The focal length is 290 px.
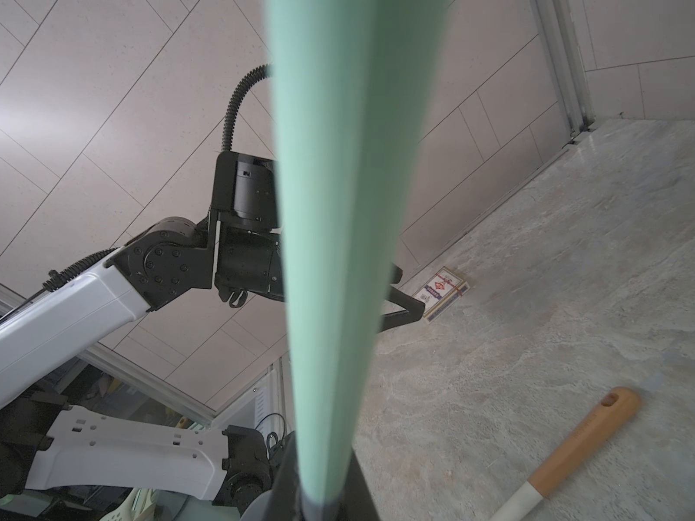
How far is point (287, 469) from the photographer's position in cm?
6.9

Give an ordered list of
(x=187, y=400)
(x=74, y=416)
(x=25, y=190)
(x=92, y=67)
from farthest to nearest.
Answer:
(x=187, y=400) > (x=25, y=190) > (x=92, y=67) > (x=74, y=416)

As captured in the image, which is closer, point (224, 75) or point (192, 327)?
point (224, 75)

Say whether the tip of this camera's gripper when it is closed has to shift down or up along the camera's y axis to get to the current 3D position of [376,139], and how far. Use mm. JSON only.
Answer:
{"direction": "up", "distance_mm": 70}

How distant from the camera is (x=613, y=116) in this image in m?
0.572

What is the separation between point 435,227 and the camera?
26.77 inches

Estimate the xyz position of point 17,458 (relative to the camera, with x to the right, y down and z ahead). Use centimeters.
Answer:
(-31.5, 17.5, 23.6)

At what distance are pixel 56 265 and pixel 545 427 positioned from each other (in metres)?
0.847

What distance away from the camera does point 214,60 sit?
481 millimetres

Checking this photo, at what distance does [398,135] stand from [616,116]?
72.5 cm

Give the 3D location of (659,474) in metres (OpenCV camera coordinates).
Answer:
(0.262, 0.169, 0.269)

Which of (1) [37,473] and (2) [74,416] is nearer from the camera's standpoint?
(1) [37,473]

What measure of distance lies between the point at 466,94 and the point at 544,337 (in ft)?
1.382

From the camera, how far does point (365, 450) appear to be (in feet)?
1.422

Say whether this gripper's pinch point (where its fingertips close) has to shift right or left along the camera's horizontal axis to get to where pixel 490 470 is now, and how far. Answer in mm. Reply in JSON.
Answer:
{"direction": "right", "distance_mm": 167}

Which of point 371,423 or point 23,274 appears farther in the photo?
point 23,274

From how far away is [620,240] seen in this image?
1.386 ft

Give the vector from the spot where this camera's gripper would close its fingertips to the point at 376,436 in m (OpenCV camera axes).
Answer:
(0.051, 0.194, 0.346)

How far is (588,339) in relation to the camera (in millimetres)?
366

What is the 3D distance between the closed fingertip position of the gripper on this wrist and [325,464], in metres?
0.040

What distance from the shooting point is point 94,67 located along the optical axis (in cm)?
44.3

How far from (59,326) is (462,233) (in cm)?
62.7

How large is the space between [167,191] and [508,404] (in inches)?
24.90

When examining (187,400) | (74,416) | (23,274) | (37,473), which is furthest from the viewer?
(187,400)

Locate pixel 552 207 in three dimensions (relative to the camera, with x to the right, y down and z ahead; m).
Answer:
(0.332, -0.079, 0.526)

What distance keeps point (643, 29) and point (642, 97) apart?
9.2 centimetres

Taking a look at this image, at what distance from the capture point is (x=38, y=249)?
1.697ft
